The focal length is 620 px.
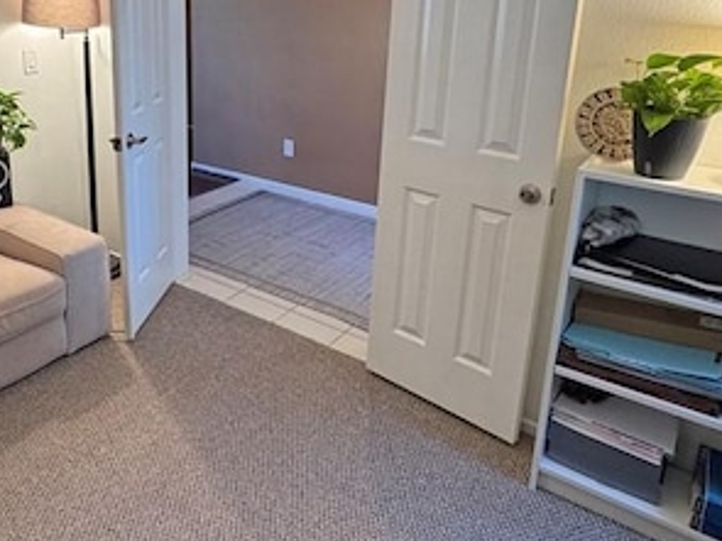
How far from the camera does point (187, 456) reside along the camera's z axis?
2.15 meters

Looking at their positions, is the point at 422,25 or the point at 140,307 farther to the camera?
the point at 140,307

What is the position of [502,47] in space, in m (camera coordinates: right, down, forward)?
(0.42, -0.70, 1.98)

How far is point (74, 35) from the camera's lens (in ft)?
9.50

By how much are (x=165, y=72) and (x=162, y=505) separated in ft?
5.94

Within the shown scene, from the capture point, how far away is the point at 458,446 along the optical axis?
2.41 m

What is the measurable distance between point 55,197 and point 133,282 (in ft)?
3.08

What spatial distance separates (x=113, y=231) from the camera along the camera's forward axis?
10.7 feet

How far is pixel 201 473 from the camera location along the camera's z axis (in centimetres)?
210

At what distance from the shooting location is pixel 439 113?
2169 millimetres

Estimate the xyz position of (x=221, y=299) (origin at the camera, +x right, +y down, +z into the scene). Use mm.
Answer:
(-718, 134, 3107)

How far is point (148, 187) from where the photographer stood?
269 centimetres

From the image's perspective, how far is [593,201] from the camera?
2076mm

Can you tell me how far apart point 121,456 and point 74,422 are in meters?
0.25

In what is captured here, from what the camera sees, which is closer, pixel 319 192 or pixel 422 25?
pixel 422 25

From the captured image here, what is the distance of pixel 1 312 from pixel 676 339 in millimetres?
2123

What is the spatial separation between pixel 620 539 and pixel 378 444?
0.71 m

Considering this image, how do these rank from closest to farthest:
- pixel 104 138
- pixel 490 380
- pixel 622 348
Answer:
pixel 622 348, pixel 490 380, pixel 104 138

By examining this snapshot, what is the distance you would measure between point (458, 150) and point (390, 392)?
992mm

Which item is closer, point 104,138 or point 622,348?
point 622,348

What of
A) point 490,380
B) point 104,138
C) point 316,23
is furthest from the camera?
point 316,23

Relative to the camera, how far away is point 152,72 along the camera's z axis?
2.56 meters

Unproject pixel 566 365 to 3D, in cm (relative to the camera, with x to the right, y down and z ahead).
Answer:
(55, 25, 208)
